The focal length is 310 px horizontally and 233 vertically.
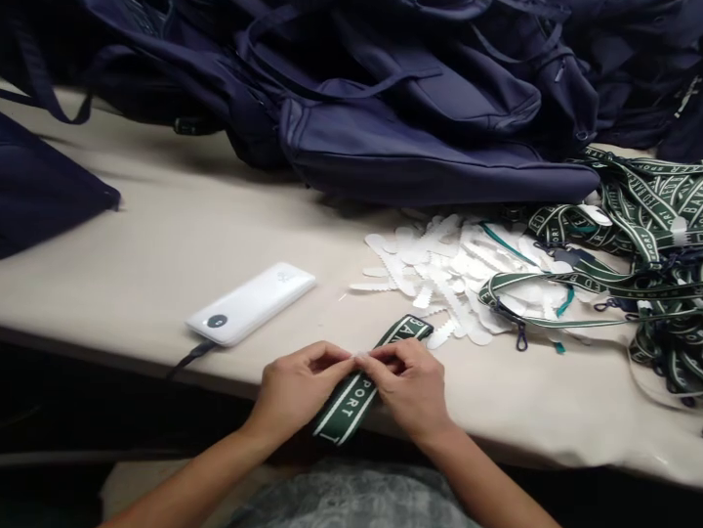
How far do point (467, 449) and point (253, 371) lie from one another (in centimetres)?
26.4

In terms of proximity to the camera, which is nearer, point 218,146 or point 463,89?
point 463,89

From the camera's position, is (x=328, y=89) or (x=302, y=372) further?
(x=328, y=89)

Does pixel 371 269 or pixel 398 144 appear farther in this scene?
pixel 371 269

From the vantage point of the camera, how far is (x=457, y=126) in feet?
1.759

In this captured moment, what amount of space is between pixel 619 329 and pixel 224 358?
1.806 ft

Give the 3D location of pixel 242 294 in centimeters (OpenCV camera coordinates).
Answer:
(-13.2, 5.2, 45.1)

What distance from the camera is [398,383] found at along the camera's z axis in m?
0.315

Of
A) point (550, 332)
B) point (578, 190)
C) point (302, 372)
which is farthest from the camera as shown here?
point (578, 190)

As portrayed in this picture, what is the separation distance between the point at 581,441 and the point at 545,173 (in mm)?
487

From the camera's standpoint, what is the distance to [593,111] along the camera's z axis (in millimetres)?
503

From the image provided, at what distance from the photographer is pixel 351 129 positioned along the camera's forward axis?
0.442 m

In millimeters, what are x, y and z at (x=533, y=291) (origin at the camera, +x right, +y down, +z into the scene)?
(281, 57, 423)

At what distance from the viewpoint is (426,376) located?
31.0 centimetres

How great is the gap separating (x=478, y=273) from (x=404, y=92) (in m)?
0.414

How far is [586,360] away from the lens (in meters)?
0.363

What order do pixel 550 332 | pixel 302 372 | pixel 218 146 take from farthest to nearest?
pixel 218 146
pixel 550 332
pixel 302 372

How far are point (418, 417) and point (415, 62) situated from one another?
66.5cm

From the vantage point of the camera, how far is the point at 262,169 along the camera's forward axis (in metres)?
0.680

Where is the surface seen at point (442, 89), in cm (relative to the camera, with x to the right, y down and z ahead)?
(15.0, -38.6, 48.6)

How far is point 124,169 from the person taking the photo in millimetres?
681

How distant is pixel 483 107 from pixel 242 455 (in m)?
0.682

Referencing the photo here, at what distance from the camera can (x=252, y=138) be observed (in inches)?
22.38
